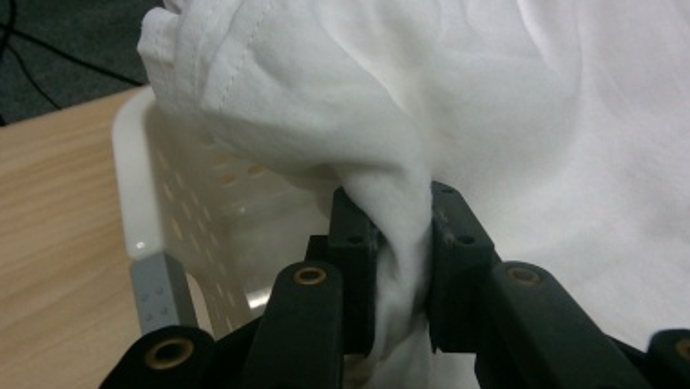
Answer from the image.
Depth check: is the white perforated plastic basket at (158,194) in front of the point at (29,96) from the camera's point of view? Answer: yes
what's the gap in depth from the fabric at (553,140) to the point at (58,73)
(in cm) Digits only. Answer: 99.9
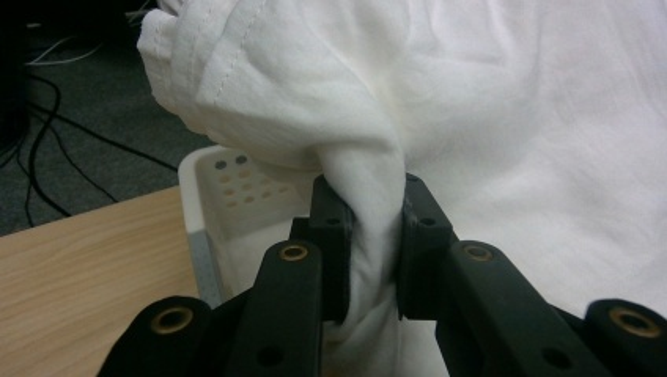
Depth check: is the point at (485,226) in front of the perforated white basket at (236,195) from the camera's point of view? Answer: yes
